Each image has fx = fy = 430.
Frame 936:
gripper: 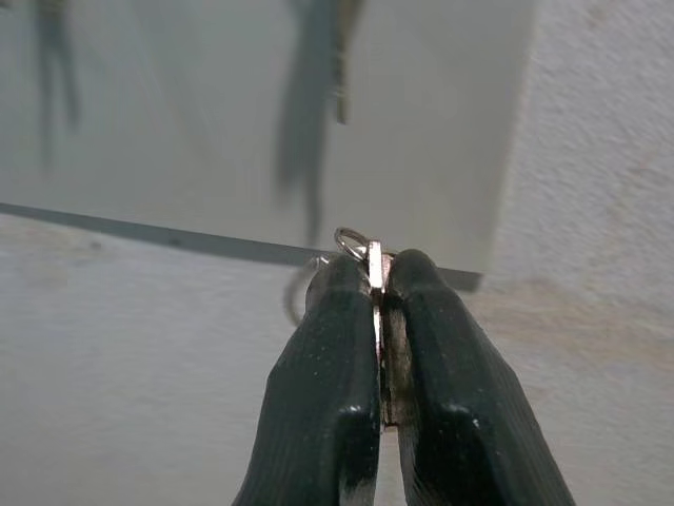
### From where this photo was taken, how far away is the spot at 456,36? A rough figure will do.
Depth: 14 cm.

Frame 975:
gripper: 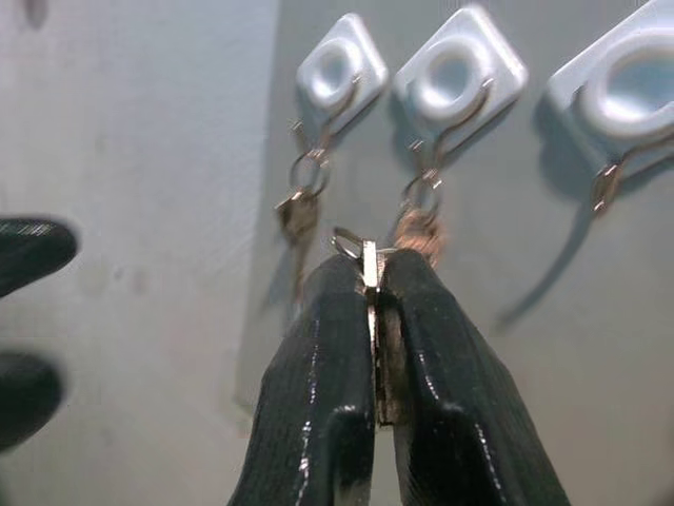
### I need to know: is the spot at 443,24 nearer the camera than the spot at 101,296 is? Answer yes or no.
yes

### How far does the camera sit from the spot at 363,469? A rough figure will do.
Looks like 6 cm.

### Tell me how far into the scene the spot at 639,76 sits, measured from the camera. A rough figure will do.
Roughly 12 cm from the viewpoint.

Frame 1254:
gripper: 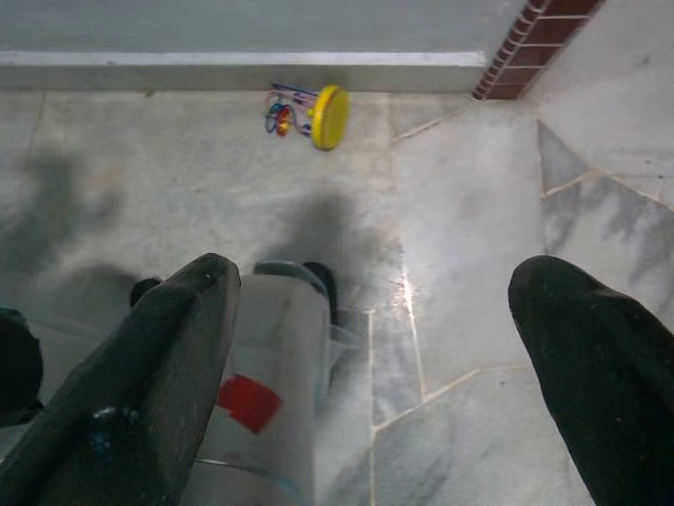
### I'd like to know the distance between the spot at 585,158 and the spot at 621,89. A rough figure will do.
11 cm or so.

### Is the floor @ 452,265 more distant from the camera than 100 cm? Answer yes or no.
no

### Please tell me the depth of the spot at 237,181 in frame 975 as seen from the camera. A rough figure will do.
It's 27 cm away.

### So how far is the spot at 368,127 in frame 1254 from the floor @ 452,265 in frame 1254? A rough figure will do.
Approximately 24 cm.

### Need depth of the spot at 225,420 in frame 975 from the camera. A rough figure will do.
Its depth is about 32 cm.

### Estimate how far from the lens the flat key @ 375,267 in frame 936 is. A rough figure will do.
Its depth is about 9 cm.

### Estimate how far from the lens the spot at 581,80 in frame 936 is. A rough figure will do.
Looks like 14 cm.

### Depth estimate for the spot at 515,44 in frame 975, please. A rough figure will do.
I'd say 15 cm.

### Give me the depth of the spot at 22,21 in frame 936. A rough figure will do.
About 19 cm from the camera.

